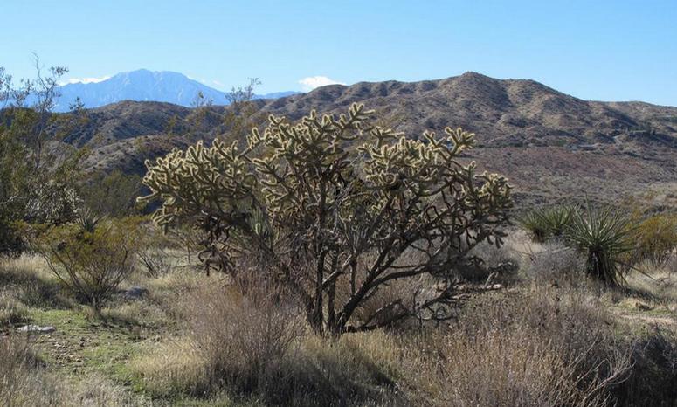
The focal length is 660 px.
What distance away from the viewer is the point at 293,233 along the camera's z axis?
25.0 feet

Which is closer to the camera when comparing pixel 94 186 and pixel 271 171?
pixel 271 171

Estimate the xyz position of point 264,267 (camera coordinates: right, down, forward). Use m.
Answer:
(-0.81, 0.70, 7.21)

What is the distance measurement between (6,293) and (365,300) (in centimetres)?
479

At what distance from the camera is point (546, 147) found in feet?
200

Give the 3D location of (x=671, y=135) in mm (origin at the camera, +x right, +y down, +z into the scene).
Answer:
(38037, -7737, 75125)

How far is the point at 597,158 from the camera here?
58.6m

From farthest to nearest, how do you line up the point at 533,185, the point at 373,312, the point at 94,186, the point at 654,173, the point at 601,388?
the point at 654,173 → the point at 533,185 → the point at 94,186 → the point at 373,312 → the point at 601,388

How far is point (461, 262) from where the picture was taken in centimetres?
777

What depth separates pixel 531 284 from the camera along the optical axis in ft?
35.9

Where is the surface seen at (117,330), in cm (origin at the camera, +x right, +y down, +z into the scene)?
(-265, 153, 789)

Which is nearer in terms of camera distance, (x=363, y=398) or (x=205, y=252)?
(x=363, y=398)

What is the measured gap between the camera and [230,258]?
7.47 m

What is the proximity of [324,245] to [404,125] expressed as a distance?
4932cm

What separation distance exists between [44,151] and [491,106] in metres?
68.0

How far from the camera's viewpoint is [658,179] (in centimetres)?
5406

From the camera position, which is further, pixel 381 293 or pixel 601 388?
pixel 381 293

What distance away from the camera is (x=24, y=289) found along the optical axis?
30.4 feet

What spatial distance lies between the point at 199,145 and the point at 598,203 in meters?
34.5

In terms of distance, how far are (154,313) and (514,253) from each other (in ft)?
30.7

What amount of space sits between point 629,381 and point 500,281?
17.4ft

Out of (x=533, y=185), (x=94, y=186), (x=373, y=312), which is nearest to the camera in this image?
(x=373, y=312)

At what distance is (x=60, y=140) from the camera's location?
54.0 feet
